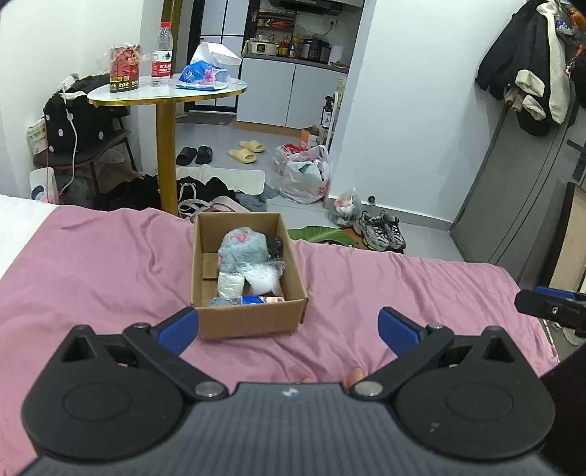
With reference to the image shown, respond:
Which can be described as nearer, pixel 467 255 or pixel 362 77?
pixel 362 77

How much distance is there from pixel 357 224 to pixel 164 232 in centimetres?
106.5

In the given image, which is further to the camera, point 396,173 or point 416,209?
point 416,209

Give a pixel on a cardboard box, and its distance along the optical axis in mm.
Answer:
(252, 319), 350 mm

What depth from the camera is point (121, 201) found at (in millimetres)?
1070

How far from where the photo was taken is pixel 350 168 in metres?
1.41

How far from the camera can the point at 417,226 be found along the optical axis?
159.0cm

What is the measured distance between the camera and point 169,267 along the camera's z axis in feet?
1.53

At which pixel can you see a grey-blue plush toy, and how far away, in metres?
(241,251), 0.434 metres

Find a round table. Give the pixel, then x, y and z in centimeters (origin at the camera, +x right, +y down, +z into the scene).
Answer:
[219, 93], at (-18.7, -40.8, 63.9)

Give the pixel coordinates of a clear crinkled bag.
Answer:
(265, 278)

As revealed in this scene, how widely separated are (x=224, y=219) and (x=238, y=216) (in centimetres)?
2.4

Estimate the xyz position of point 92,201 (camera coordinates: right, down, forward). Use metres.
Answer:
(-0.891, -0.199, 0.997)

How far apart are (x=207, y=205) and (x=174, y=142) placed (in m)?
0.38

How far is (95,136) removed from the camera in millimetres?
916

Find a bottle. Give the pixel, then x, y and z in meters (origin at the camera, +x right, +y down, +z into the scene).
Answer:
(162,55), at (-0.375, -0.561, 0.597)

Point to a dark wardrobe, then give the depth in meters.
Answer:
(512, 190), 1.049 meters

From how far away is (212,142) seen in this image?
81.47 inches

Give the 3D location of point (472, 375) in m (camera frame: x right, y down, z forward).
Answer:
(0.050, 0.035, 0.055)

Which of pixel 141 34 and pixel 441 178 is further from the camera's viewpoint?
pixel 441 178

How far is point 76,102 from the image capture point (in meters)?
0.73

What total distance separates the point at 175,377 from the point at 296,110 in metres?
2.54

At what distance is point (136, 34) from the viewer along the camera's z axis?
0.88 metres
